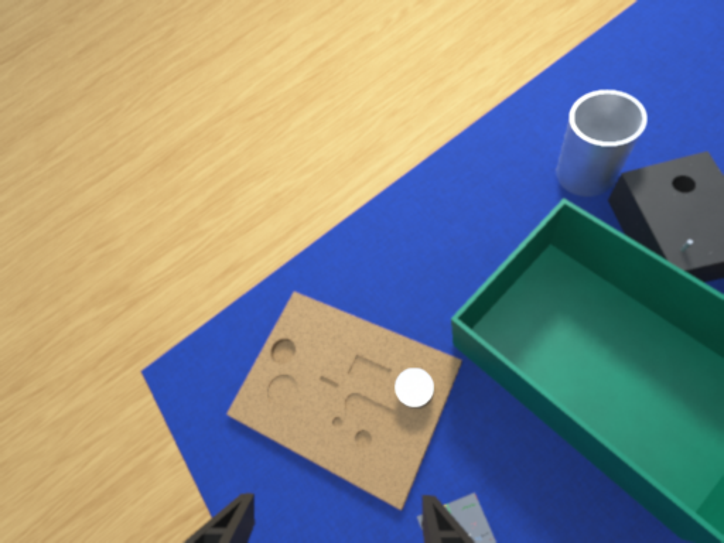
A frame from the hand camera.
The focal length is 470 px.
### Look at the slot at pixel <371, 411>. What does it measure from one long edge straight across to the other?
approximately 21 mm

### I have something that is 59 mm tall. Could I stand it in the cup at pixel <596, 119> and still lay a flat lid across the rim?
yes

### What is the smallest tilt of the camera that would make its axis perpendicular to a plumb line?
approximately 63°

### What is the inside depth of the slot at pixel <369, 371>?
approximately 3 mm

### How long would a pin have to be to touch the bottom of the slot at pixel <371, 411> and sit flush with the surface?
approximately 3 mm

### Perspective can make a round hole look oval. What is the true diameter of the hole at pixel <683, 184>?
approximately 22 mm

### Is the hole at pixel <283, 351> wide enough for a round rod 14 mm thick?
yes

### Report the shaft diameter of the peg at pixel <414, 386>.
approximately 37 mm

